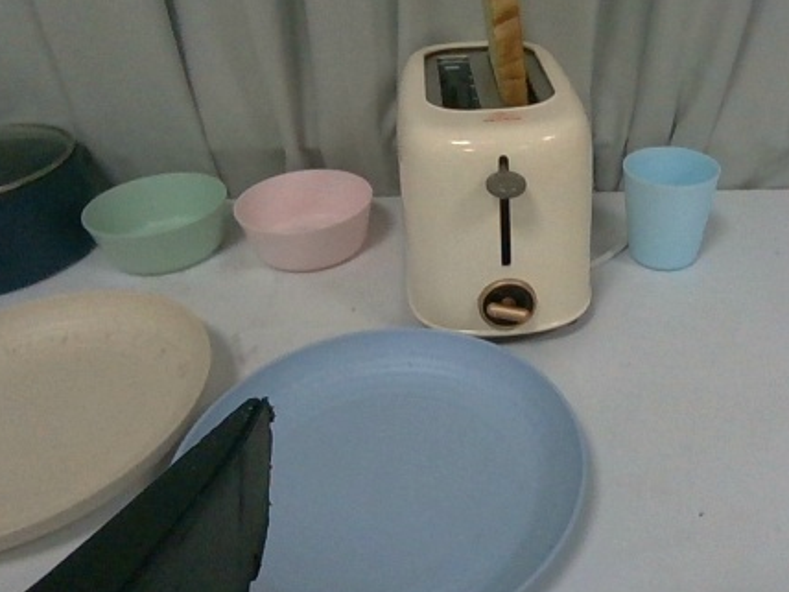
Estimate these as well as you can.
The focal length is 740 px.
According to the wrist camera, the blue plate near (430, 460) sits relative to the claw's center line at 259mm down.
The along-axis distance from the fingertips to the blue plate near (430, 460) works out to 231mm.
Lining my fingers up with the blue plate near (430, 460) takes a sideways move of 39mm to the left.
